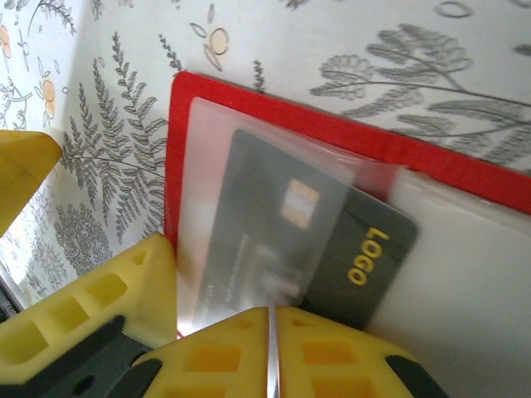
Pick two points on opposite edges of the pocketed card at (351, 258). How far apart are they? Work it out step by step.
Physical span: about 1.7 cm
Endpoints: (326, 247), (394, 276)
Span in the image = sqrt((394 - 326)^2 + (276 - 247)^2) = 74 px
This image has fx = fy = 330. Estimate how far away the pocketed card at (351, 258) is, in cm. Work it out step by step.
Depth = focal length * physical span / span in the image = 330 * 1.7 / 74 = 7.6 cm
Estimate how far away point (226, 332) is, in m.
0.074
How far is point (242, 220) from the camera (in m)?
0.099
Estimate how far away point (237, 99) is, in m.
0.091
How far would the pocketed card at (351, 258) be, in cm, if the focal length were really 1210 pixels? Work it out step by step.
Depth = focal length * physical span / span in the image = 1210 * 1.7 / 74 = 27.8 cm
